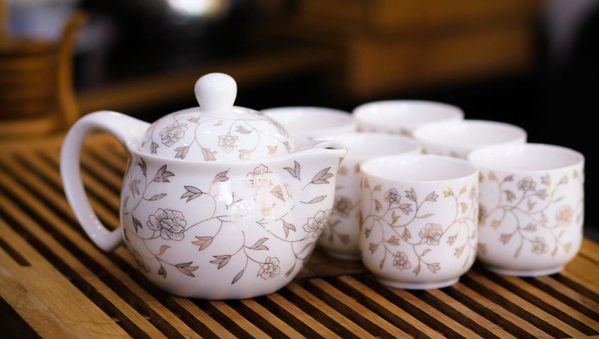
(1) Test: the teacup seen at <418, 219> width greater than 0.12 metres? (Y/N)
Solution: N.
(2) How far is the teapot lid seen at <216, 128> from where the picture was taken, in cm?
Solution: Estimated at 73.7 centimetres.
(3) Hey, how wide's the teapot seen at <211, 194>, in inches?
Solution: I'd say 6.0 inches.
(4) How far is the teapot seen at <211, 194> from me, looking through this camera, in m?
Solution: The teapot seen at <211, 194> sits about 0.724 metres away.
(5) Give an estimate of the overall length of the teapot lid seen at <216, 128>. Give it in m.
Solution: 0.078 metres.
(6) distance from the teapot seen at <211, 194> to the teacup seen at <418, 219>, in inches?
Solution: approx 4.8 inches
